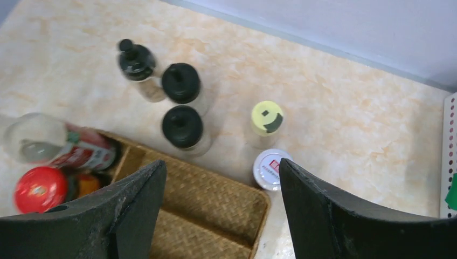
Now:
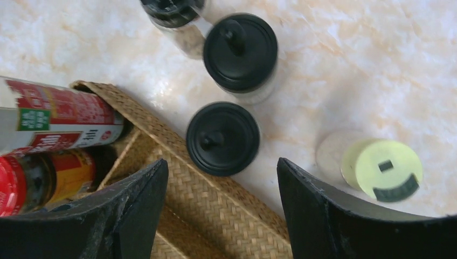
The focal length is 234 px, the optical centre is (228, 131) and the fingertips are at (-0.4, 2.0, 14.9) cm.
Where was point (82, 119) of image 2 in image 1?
[93, 141]
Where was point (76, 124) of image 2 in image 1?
[91, 144]
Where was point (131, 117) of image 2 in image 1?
[122, 140]
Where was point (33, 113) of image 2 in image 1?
[71, 133]
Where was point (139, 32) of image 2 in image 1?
[115, 95]
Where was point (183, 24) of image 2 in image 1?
[145, 77]
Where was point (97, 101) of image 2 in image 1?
[98, 134]
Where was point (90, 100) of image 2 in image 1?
[95, 133]
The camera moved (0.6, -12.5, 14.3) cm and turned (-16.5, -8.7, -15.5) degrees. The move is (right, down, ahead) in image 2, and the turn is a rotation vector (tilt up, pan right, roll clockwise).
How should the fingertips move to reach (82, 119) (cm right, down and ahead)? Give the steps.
Same point in image 1: (93, 141)
Lens distortion: small
Corrected for the turn = (93, 141) rotated by (16.5, 8.7, 15.5) degrees = (142, 43)
Parallax in y = 43 - 119 = -76 px
Pixels from centre = 43 - 131 = -88 px
Depth = (focal length * move down - pixels from centre * move ahead) / parallax = (234 * (-12.5) - (-88) * 14.3) / (-76) = (-2925 - (-1258.4)) / (-76) = -1666.6 / (-76) = 21.9 cm
Right of the camera: about -13.9 cm
Down from the camera: about -1.1 cm
Offset = (right, down, depth) - fingertips = (-13.9, -1.1, 21.9) - (-0.4, 2.0, 14.9) = (-13.5, -3.1, 7.0) cm
Between the fingers? no
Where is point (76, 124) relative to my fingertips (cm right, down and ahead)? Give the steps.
Same point in image 1: (91, 144)
Lens distortion: small
Corrected for the turn = (91, 144) rotated by (16.5, 8.7, 15.5) degrees = (140, 46)
Parallax in y = 46 - 124 = -78 px
Pixels from centre = 46 - 131 = -85 px
Depth = (focal length * move down - pixels from centre * move ahead) / parallax = (234 * (-12.5) - (-85) * 14.3) / (-78) = (-2925 - (-1215.5)) / (-78) = -1709.5 / (-78) = 21.9 cm
Right of the camera = (x - centre x) * depth / focal length = (76 - 228) * 21.9 / 234 = -14.2 cm
Down from the camera = (y - centre y) * depth / focal length = (124 - 131) * 21.9 / 234 = -0.7 cm
Offset = (right, down, depth) - fingertips = (-14.2, -0.7, 21.9) - (-0.4, 2.0, 14.9) = (-13.8, -2.7, 7.0) cm
Between the fingers? no
